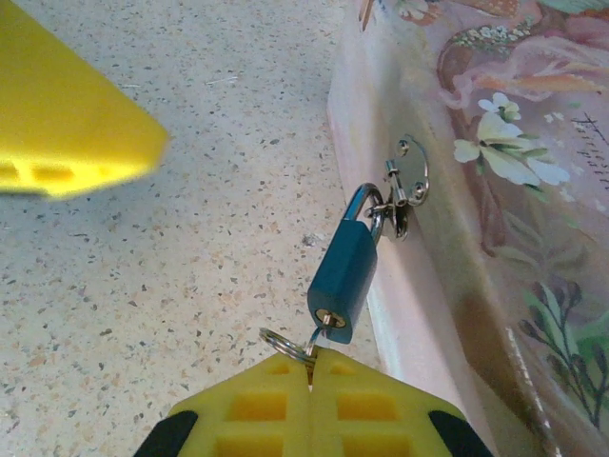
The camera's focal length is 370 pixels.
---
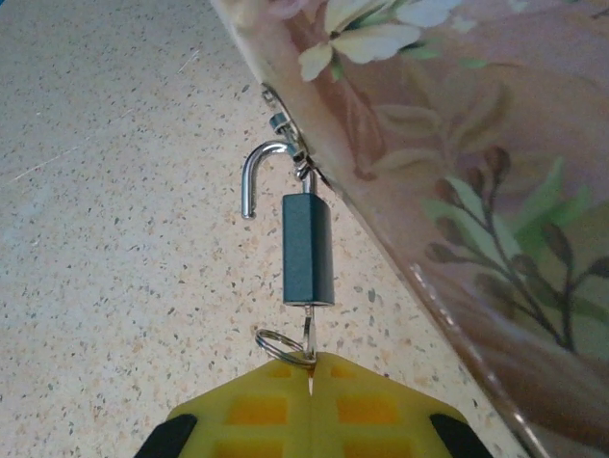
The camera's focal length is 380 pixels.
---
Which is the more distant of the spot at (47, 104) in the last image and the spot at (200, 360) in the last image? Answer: the spot at (47, 104) in the last image
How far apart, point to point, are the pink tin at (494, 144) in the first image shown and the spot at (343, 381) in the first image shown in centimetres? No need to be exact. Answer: 7 cm
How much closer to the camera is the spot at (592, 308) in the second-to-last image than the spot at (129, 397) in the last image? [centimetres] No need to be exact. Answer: 9 cm
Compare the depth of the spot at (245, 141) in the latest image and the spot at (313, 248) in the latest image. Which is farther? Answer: the spot at (245, 141) in the latest image
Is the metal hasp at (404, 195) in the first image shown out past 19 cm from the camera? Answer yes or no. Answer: no
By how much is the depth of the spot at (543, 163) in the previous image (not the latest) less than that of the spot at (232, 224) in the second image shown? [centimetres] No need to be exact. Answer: 8 cm
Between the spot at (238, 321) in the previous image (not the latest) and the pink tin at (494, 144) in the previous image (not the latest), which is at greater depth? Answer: the spot at (238, 321) in the previous image (not the latest)
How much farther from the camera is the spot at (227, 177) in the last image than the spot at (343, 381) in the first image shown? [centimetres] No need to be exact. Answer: 12 cm
